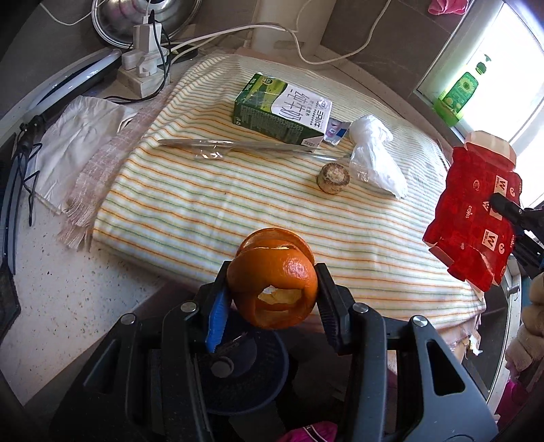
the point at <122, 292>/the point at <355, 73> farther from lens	The point at <355, 73>
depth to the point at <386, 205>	23.3 cm
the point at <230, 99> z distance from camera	25.8 cm
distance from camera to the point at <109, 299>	12.9 cm
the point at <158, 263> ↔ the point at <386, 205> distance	25.1 cm
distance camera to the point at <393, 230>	21.1 cm
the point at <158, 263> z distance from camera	14.2 cm
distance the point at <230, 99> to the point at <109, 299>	28.1 cm
